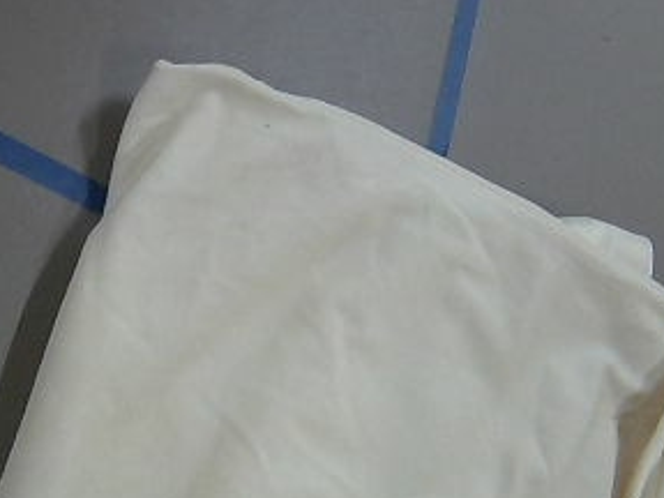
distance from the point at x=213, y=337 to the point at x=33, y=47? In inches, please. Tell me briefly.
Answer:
I'd say 4.3 in.
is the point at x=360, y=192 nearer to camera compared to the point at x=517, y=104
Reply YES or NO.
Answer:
YES
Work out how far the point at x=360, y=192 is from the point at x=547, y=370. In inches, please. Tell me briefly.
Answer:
About 4.1 in apart.
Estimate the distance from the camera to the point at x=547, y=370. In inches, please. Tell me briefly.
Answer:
Its depth is about 16.1 in.
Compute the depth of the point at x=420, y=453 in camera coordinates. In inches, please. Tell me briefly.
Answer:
Close to 14.6 in.
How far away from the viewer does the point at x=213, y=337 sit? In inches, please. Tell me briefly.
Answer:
The camera is 13.3 in from the point at x=213, y=337.
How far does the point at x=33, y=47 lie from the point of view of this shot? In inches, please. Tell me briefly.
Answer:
13.1 in from the camera.
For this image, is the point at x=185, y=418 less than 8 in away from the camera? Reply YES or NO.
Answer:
NO
